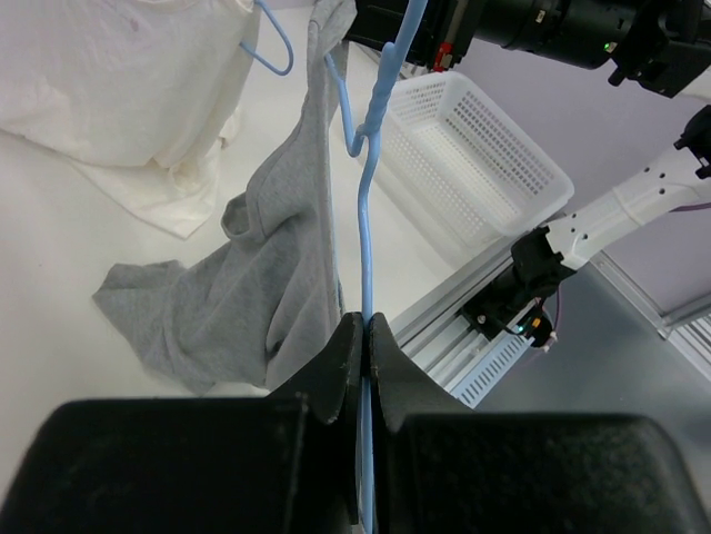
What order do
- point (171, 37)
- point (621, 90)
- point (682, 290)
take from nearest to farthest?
point (171, 37) < point (621, 90) < point (682, 290)

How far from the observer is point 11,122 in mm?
556

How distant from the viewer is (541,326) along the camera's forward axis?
28.65 inches

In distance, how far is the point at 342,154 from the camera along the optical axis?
789 mm

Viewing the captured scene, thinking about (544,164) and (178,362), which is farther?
(544,164)

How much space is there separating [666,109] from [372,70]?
1.880 ft

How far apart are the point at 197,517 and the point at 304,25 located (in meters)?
1.099

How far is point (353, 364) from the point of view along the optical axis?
0.100 metres

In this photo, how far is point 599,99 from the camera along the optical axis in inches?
30.67

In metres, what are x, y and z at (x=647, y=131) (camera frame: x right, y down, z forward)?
(0.500, -0.237, 0.750)

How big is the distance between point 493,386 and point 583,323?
26.1 cm

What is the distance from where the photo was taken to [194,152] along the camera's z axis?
53.1cm

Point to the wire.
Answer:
[364,211]

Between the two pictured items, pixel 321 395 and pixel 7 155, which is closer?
pixel 321 395

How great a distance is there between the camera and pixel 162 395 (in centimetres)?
48.4

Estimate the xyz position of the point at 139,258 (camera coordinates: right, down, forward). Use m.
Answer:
(-0.286, -0.012, 0.556)

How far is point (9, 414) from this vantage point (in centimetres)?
42.8

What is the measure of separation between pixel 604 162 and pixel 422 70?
412mm
